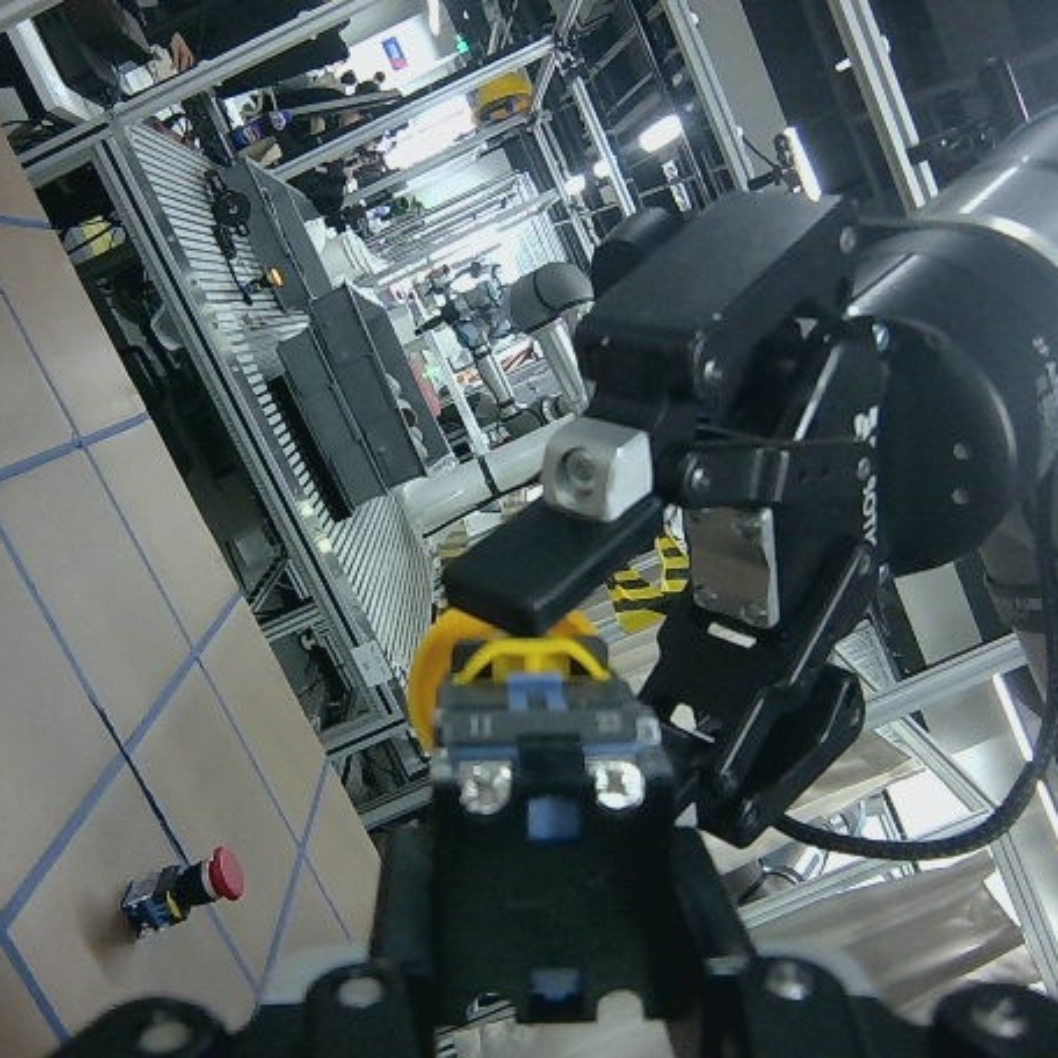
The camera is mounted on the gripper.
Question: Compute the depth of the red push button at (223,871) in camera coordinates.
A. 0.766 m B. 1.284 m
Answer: A

